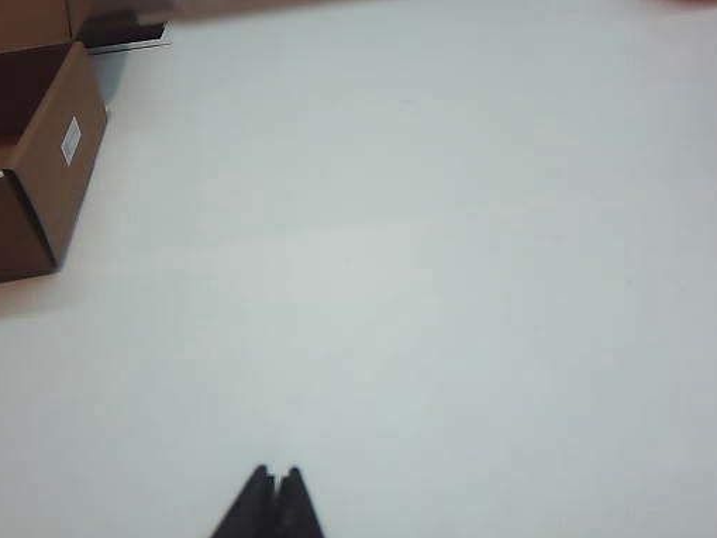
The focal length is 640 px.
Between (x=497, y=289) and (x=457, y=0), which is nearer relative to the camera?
(x=497, y=289)

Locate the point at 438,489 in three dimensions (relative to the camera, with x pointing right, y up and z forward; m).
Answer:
(0.027, -0.075, 0.223)

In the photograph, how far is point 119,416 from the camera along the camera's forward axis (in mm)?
261

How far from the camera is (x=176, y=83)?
0.516 meters

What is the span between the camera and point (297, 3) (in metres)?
0.639

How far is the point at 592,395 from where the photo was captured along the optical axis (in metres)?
0.247

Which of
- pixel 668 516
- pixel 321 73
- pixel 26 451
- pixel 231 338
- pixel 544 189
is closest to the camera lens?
pixel 668 516

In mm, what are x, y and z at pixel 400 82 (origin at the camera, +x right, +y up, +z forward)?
(31, 139, 473)

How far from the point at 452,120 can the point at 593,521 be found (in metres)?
0.277

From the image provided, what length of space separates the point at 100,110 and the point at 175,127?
0.058 metres

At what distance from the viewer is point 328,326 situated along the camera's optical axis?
0.942ft

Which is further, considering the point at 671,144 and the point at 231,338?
the point at 671,144

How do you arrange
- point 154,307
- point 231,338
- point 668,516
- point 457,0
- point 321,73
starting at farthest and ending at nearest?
point 457,0 > point 321,73 > point 154,307 > point 231,338 > point 668,516

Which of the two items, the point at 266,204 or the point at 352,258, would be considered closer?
the point at 352,258

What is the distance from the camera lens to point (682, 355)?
0.257m

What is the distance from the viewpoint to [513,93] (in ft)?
1.445

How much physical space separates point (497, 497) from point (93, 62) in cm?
52.5

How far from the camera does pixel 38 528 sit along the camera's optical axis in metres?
0.226

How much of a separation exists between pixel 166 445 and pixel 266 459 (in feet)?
0.133

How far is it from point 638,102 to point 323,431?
1.000 feet

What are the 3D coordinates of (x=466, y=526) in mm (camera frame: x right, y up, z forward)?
(35, -83, 213)

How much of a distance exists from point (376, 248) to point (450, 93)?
17.7 centimetres

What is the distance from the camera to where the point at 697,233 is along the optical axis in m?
0.311
